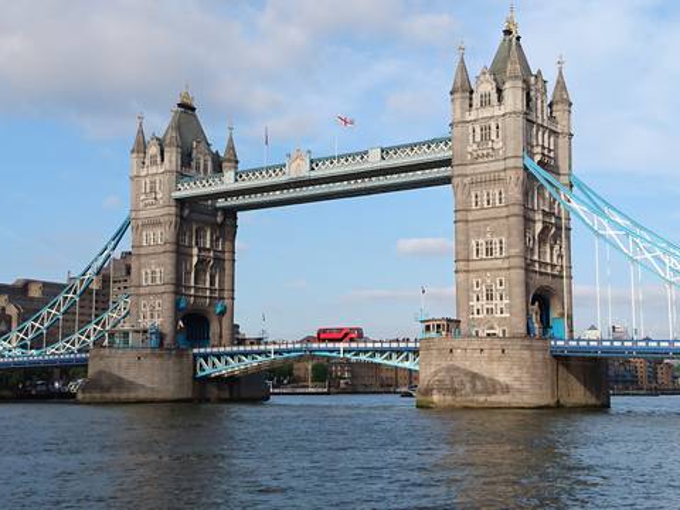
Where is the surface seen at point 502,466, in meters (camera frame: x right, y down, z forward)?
(7.45, 9.73, 48.96)

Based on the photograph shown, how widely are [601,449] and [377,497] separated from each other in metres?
21.5

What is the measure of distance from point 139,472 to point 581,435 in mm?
30149

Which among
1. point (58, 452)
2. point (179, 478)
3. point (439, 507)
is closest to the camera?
point (439, 507)

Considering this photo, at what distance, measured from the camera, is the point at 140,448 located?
59.1 metres

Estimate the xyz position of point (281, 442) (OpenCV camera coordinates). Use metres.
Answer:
(-3.56, 11.36, 64.34)

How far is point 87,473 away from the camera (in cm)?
4757

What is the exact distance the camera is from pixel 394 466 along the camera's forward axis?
1976 inches

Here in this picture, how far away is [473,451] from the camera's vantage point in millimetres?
55797

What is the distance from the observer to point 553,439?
62.4 meters

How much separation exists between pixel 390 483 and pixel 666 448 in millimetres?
22218

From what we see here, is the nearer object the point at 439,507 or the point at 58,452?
the point at 439,507

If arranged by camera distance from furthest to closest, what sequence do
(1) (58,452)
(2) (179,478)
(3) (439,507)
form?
(1) (58,452) → (2) (179,478) → (3) (439,507)

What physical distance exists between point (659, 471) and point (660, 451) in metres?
9.21

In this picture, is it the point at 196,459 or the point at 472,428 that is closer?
the point at 196,459

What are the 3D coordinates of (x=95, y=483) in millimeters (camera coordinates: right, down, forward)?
(-10173, 9523, 44175)

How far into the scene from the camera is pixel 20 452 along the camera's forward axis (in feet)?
190

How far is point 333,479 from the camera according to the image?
46.0 metres

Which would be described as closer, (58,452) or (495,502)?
(495,502)

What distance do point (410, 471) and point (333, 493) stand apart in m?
7.43

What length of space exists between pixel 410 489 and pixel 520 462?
9.96 m

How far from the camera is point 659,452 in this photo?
188 ft

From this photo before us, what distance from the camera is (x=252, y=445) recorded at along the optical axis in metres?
61.8
